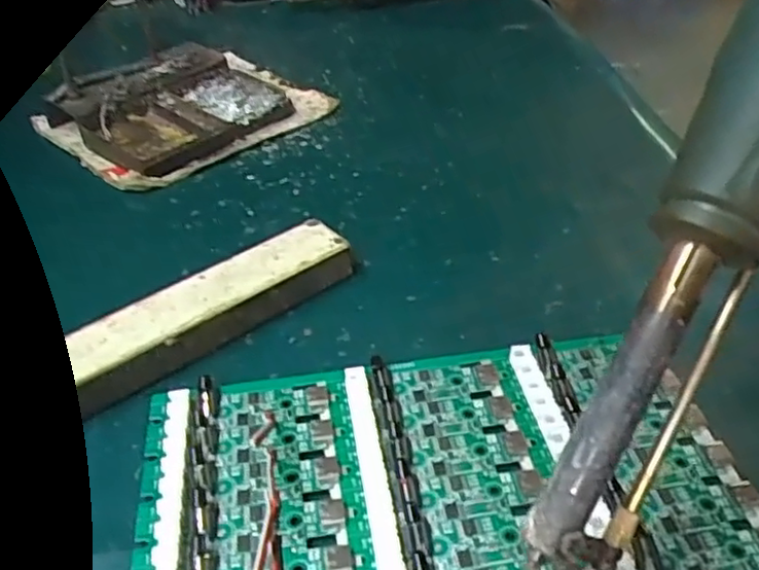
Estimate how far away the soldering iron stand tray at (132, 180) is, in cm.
42.4
